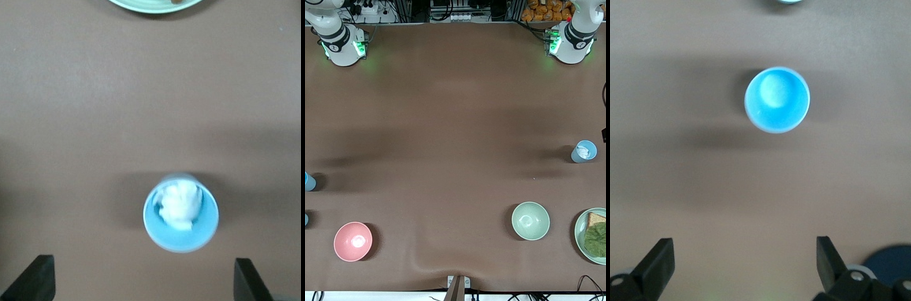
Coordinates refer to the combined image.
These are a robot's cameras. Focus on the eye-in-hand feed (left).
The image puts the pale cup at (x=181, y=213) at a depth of 352 mm.
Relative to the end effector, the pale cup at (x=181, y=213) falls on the right.
